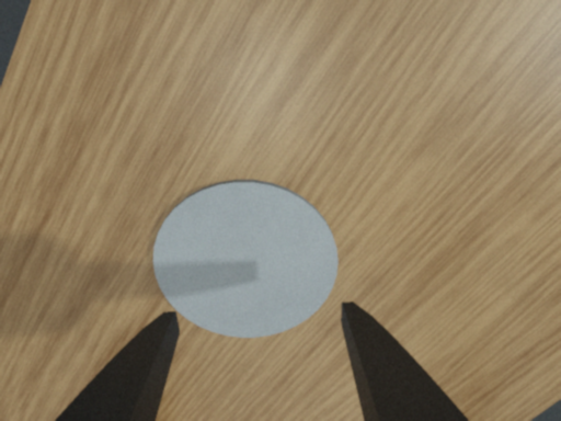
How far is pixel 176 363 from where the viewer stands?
0.218 meters

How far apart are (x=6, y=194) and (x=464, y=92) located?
0.694 feet

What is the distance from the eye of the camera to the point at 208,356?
21.6cm

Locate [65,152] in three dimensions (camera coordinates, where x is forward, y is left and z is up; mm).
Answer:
(162, 96, 26)

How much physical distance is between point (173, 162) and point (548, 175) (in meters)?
0.176

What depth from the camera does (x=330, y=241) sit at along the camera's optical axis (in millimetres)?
180

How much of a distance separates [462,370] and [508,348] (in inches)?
1.19

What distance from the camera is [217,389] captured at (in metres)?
0.228

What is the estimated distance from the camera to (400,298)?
0.661ft

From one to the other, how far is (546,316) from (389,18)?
0.619 feet

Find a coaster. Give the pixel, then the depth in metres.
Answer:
(245,258), 0.183 metres

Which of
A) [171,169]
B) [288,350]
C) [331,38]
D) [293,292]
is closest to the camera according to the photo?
[331,38]

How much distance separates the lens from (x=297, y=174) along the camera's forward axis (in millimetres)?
169

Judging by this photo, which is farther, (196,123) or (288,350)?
(288,350)

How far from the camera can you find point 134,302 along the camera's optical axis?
19.8 centimetres

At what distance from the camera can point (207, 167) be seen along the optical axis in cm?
16.6

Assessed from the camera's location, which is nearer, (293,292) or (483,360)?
(293,292)

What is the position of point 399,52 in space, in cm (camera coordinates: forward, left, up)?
(14.8, -4.8, 6.4)
